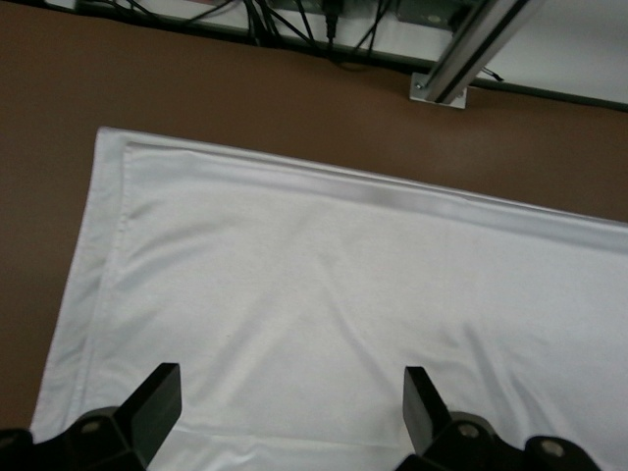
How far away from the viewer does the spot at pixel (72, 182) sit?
about 19.4 in
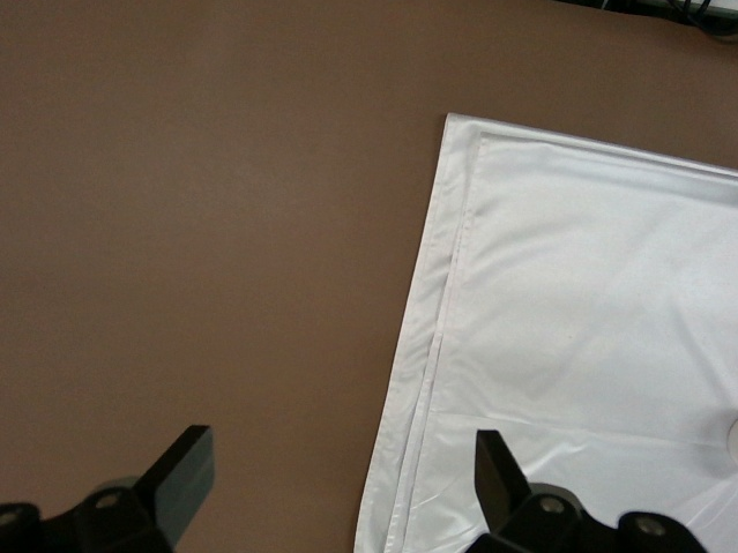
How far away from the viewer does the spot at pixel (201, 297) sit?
about 22.3 in
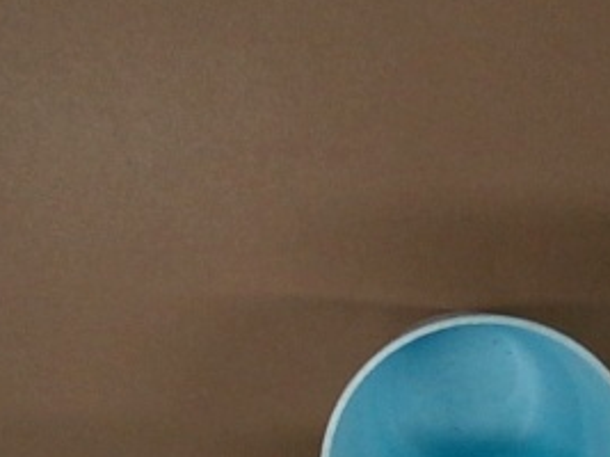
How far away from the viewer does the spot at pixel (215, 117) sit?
about 11.3 in
